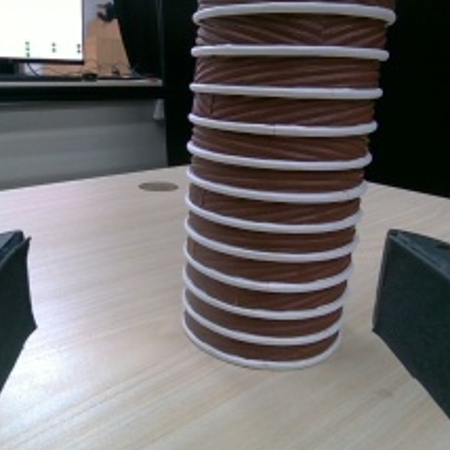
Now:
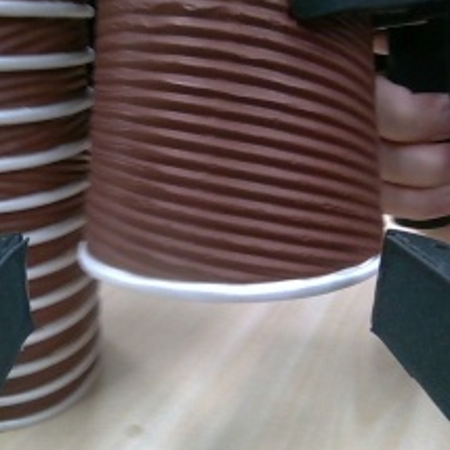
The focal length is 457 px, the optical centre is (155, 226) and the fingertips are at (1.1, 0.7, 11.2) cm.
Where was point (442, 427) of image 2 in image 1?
out of view
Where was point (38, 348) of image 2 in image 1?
[301, 300]
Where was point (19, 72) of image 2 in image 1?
[349, 59]
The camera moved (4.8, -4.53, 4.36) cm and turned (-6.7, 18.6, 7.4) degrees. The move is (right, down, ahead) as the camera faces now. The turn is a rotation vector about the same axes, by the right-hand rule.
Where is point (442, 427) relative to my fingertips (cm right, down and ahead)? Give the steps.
Same point in image 1: out of view, so can't triangulate
Depth ≈ 19.6 cm
Right of the camera ≈ 12.5 cm
Down from the camera ≈ 8.8 cm
Offset = (right, down, depth) − fingertips = (12.5, 8.8, 19.6) − (1.1, 0.7, 11.2) = (11.4, 8.1, 8.4) cm
Between the fingers? no
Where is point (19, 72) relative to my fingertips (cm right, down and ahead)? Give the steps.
Same point in image 1: (349, 59)
Lens distortion: small
With the camera's turn undone = (349, 59) rotated by (6.7, -18.6, -7.4) degrees = (171, -4)
Parallax in x = 171 − 19 = 152 px
Pixels from centre = 171 − 155 = 16 px
Depth = (focal length × move right − pixels from centre × move ahead) ÷ parallax = (457 × 4.8 − 16 × 4.36) ÷ 152 = (2193.6 − 69.76) ÷ 152 = 2123.84 ÷ 152 = 14.0 cm
Right of the camera = (x − centre x) × depth ÷ focal length = (19 − 155) × 14.0 ÷ 457 = -4.2 cm
Down from the camera = (y − centre y) × depth ÷ focal length = (72 − 226) × 14.0 ÷ 457 = -4.7 cm
Offset = (right, down, depth) − fingertips = (-4.2, -4.7, 14.0) − (1.1, 0.7, 11.2) = (-5.3, -5.4, 2.8) cm
Between the fingers? no
